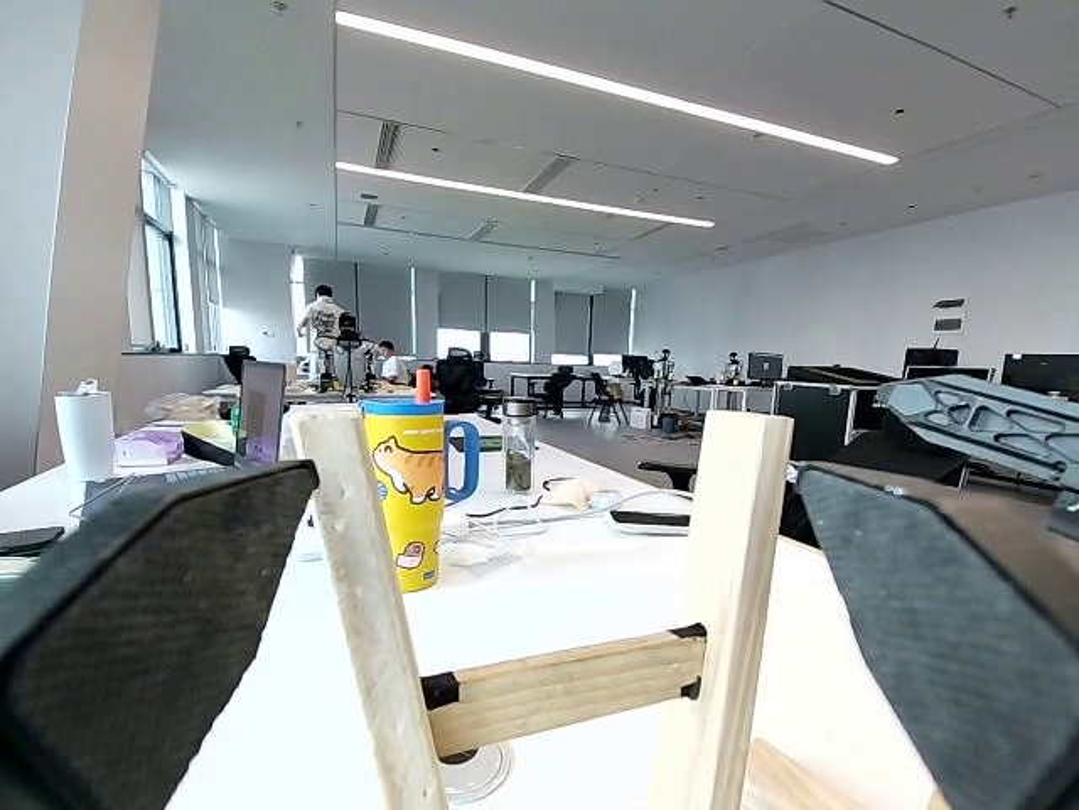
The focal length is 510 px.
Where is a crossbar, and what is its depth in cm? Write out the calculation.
Pixel: (563, 682)
Edges: (562, 650), (577, 723)
Size in the image = sqrt((577 - 562)^2 + (723 - 650)^2) = 75 px
Actual size: about 2.7 cm
Depth = focal length * actual size / size in the image = 510 * 2.7 / 75 = 18.4 cm
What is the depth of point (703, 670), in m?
0.208
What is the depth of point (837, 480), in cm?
7.4
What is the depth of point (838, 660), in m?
0.438
